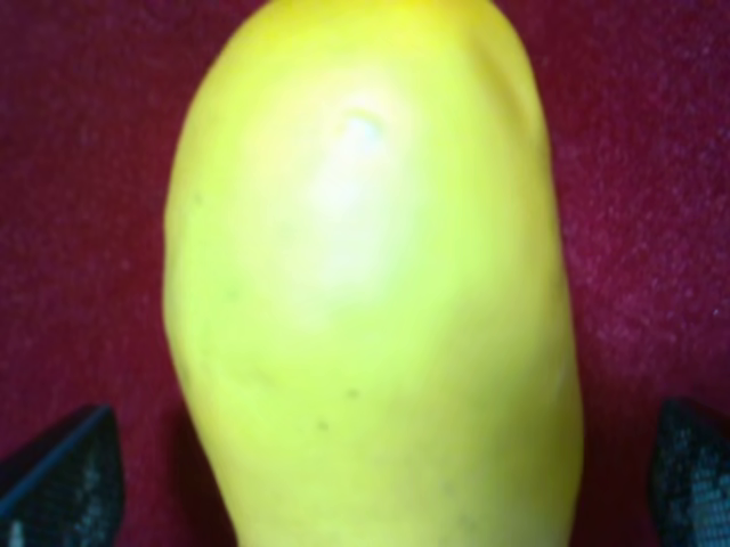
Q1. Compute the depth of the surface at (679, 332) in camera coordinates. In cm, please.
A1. 14.5 centimeters.

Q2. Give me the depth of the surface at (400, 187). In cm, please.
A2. 8.7 centimeters.

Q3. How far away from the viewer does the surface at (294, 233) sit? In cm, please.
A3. 8.7 centimeters.

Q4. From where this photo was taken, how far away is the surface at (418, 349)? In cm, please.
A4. 8.9 centimeters.

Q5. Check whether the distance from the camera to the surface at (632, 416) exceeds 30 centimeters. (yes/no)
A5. No.

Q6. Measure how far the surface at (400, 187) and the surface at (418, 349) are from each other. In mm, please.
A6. 21 millimeters.

